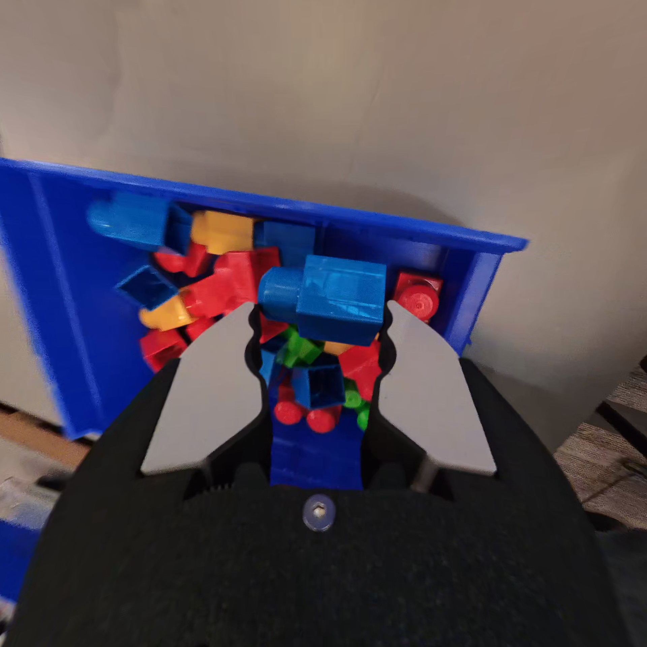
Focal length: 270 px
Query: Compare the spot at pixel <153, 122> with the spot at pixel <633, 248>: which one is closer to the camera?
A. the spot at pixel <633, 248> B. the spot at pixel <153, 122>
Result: A
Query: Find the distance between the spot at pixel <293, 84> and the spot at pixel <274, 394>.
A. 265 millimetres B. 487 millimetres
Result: A
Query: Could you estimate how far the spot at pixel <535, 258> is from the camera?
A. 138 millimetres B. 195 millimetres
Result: B
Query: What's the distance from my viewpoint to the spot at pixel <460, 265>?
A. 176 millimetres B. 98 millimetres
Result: A
